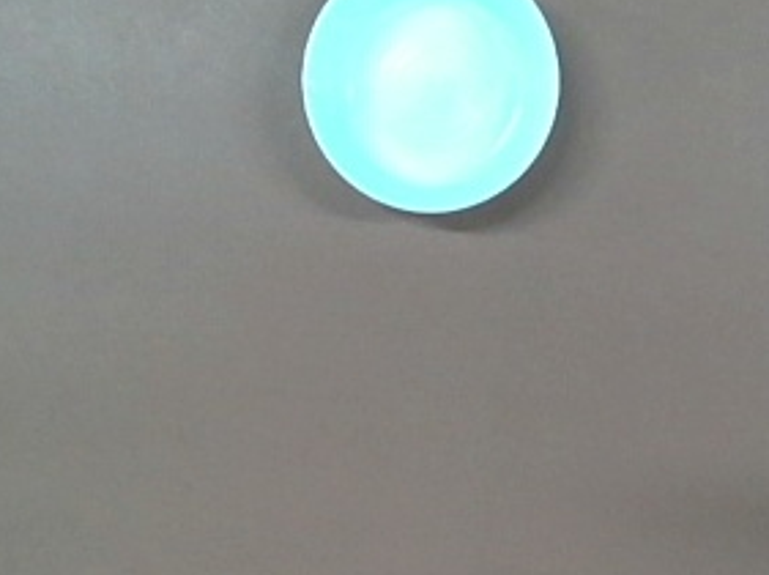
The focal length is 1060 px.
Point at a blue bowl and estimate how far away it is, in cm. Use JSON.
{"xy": [428, 56], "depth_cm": 52.5}
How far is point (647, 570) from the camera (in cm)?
57.3
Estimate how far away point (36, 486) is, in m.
0.567
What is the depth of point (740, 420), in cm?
55.9
